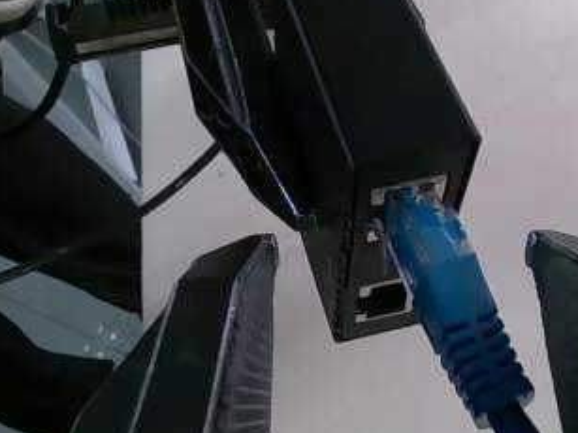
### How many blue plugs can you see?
I can see one blue plug.

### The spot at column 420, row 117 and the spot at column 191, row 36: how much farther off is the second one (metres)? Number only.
0.031

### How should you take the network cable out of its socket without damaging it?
I should press the plug's release clip and pull it straight out by the plug, not by the cord.

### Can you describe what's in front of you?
A blue network cable is plugged into a black box with another open port, with dark gripper fingers on either side and a pale surface behind.

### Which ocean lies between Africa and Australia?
The Indian Ocean

